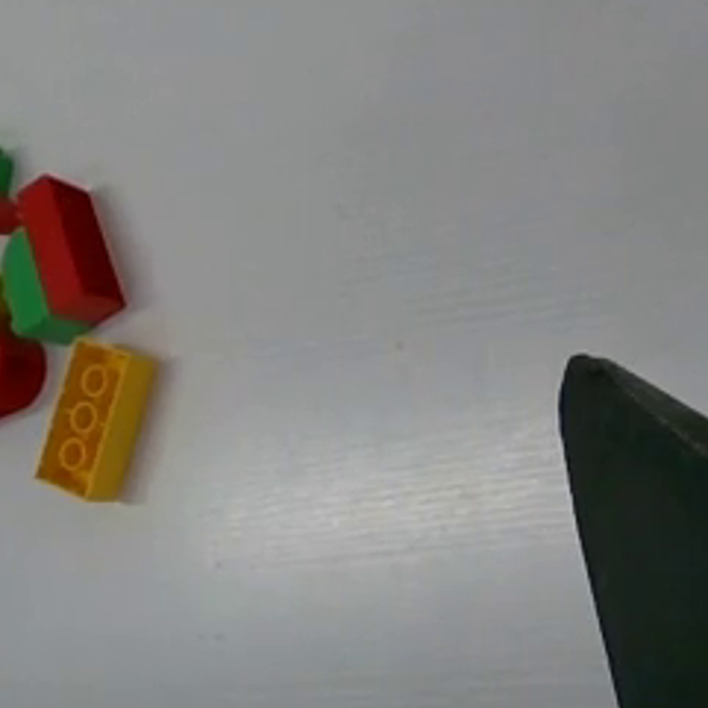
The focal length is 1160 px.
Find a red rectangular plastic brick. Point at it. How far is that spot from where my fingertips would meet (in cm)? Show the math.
Where the fingertips would meet: pixel (227, 384), depth ≈ 14.9 cm
Red rectangular plastic brick: pixel (80, 280), depth ≈ 49.7 cm
Forward = object depth − fingertip depth = 49.7 − 14.9 = 34.8 cm
Right of the fingertips ≈ -7.7 cm
Down from the fingertips ≈ 0.0 cm
Total distance = √(forward² + right² + down²) = √(34.8² + (-7.7)² + 0.0²) = 35.6 cm
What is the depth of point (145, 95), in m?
0.54
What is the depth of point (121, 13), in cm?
55.7
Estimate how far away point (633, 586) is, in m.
0.12
